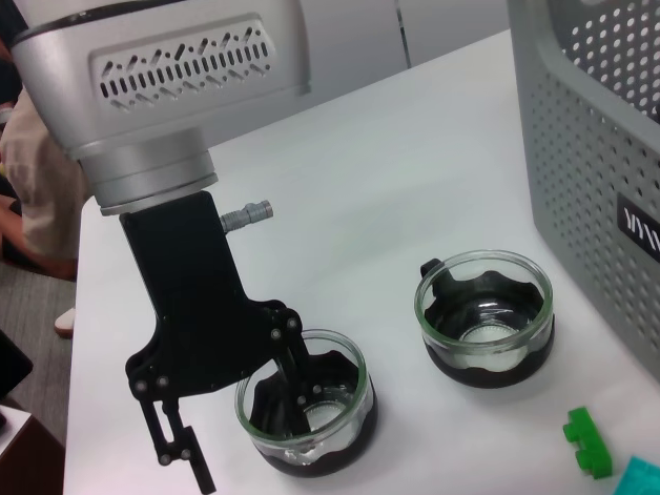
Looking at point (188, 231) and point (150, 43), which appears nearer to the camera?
point (150, 43)

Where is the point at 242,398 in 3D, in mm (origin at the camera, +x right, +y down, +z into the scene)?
(-49, 85, 359)

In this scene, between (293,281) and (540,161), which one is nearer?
(540,161)

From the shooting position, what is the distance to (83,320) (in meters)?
0.518

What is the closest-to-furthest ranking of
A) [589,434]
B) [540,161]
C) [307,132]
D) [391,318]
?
[589,434] → [540,161] → [391,318] → [307,132]

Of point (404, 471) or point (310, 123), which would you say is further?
point (310, 123)

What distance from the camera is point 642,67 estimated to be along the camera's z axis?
428 millimetres

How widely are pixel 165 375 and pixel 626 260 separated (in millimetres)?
226

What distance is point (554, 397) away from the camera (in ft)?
1.157

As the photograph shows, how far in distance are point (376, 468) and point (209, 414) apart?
0.120 metres

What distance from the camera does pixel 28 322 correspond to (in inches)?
67.92

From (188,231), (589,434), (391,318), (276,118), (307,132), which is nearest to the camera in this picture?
(188,231)

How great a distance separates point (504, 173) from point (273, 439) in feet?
0.940

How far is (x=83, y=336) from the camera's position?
0.503 m

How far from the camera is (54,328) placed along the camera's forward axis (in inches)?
65.63

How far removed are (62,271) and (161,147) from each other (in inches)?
46.62

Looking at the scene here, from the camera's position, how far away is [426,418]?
0.365 m

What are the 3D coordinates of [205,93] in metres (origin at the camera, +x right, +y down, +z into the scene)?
(-0.049, -0.061, 0.252)

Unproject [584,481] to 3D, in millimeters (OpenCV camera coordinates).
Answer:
(126, 116, 315)

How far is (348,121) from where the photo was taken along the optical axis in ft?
2.061

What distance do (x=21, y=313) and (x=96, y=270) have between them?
1.369 meters

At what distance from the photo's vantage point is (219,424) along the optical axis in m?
0.404

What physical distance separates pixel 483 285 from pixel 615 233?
0.304 ft
